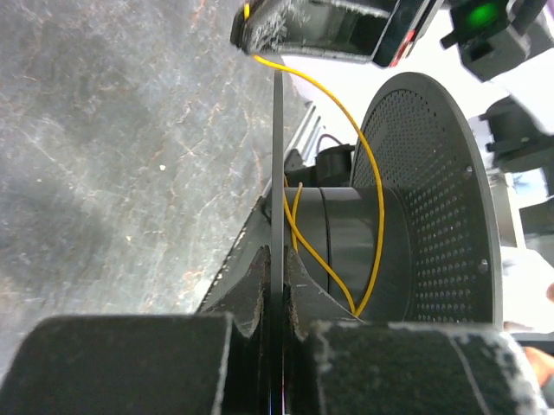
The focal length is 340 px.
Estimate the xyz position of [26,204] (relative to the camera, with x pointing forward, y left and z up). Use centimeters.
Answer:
(27.7, 21.2, 0.3)

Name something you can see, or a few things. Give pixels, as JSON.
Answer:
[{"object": "yellow wire", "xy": [379, 198]}]

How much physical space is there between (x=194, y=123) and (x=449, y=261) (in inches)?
16.39

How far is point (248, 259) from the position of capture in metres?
0.514

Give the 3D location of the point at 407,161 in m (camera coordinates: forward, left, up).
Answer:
(0.157, -0.058, 0.022)

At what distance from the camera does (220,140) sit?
0.509 meters

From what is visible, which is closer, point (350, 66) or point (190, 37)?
point (190, 37)

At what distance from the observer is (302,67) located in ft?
2.590

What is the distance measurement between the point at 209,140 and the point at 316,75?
42.0 cm

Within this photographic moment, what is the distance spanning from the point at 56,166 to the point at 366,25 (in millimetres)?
285

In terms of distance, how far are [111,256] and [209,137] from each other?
22.6 centimetres

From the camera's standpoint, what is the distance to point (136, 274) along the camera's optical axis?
1.153 ft

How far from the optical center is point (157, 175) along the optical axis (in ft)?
1.305

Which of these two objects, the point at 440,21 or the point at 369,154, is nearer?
the point at 369,154

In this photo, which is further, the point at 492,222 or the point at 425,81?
the point at 425,81

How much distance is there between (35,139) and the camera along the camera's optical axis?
29.2 cm

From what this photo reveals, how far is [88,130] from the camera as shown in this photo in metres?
0.335

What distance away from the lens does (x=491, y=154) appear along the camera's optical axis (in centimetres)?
45.7
